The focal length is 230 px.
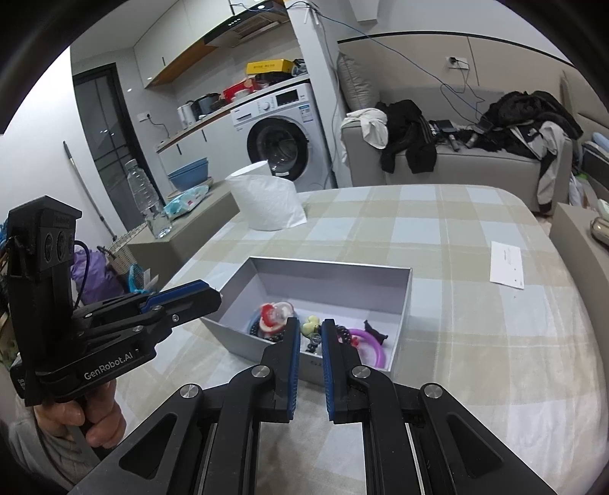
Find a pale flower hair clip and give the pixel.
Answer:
(310, 324)

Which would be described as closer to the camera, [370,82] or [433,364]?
[433,364]

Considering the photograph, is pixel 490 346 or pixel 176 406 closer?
pixel 176 406

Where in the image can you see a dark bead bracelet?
(344,333)

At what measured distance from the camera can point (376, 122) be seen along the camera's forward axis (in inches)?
37.55

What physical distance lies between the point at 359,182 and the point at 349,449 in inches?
48.26

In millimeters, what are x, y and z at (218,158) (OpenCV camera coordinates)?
(-759, -859, 1661)

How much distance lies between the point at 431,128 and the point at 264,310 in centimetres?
140.1

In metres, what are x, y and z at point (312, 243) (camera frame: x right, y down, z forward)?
(0.002, -0.035, 0.378)

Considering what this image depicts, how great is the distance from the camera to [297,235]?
1.348 ft

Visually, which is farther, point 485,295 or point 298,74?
point 298,74

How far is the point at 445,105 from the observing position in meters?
1.090

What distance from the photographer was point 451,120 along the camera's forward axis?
1.113 m

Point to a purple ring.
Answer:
[372,342]

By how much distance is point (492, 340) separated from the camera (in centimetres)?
16.7

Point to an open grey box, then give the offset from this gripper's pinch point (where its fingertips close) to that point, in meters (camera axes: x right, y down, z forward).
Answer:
(331, 274), offset (0.018, -0.027, 0.100)

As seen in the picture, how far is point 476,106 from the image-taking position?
3.078 feet

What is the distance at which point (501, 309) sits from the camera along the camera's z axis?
18.6cm

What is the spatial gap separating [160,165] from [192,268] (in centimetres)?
224.6

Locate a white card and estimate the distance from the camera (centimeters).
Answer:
(507, 263), 22.6 centimeters

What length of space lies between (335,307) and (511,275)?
0.226 metres

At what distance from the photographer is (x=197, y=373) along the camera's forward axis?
0.225 metres
